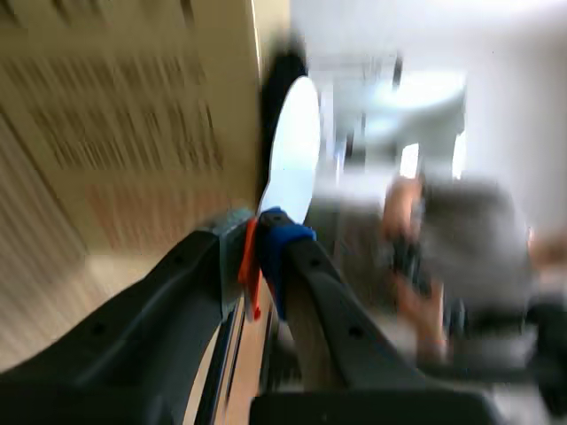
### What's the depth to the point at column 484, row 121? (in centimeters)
223 cm

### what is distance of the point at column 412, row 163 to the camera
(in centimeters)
240 cm

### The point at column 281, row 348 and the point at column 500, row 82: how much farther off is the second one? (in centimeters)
143 cm

